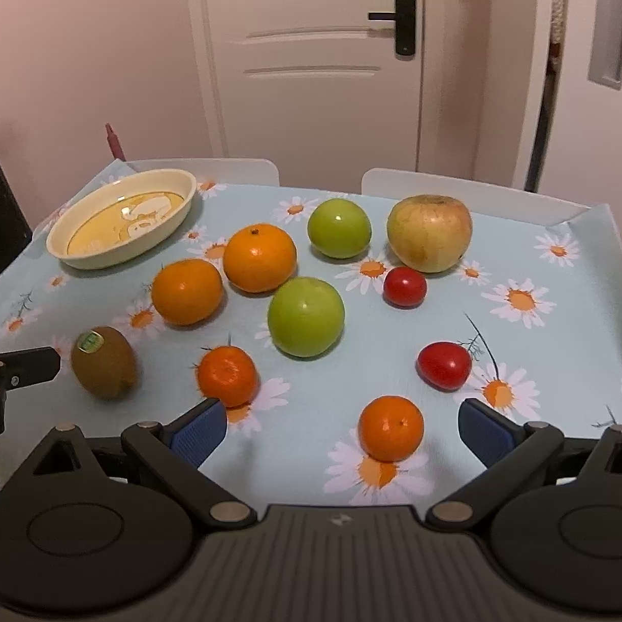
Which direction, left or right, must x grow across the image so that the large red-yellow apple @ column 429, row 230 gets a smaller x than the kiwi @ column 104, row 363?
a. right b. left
b.
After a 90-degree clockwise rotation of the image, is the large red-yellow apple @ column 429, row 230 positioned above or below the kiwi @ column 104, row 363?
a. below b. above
a.
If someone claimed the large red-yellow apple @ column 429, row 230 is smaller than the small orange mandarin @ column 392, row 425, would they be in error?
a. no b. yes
b.
